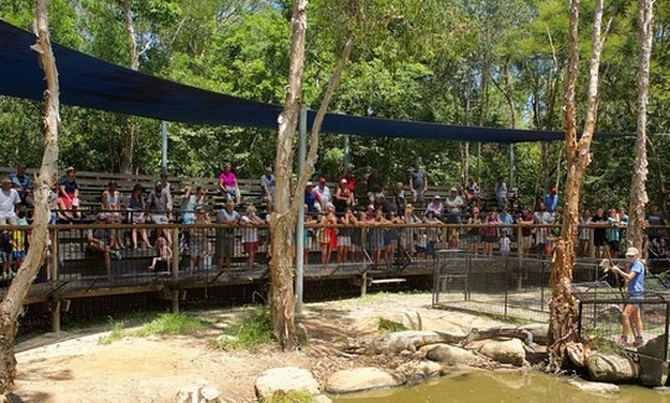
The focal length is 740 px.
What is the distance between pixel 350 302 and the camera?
1213cm

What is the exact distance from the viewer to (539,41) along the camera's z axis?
22.0 meters

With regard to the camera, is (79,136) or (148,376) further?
(79,136)

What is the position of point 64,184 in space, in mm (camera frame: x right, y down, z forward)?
(-4296, -262, 12061)

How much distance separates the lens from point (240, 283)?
1106 cm

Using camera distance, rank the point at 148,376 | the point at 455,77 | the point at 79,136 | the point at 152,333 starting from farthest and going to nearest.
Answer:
the point at 455,77
the point at 79,136
the point at 152,333
the point at 148,376

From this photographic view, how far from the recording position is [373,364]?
8.84 metres

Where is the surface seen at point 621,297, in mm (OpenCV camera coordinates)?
(3840, 1287, 9815)

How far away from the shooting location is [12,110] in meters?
18.7

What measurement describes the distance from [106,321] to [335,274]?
382 cm

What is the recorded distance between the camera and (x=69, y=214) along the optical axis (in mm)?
11644

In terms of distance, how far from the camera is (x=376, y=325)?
10.2 m

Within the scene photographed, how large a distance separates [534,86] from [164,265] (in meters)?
17.1

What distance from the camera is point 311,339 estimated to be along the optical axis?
954 cm

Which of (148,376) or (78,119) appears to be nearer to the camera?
(148,376)

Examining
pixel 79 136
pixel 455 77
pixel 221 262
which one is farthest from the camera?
pixel 455 77

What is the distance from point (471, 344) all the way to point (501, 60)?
652 inches

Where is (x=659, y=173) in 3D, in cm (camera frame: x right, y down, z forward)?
(848, -74, 1911)

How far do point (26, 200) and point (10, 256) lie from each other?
10.5 feet

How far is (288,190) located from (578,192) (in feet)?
11.7

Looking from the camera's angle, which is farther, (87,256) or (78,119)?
(78,119)

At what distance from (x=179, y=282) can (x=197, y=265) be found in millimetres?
452

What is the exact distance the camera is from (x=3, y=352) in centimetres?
563
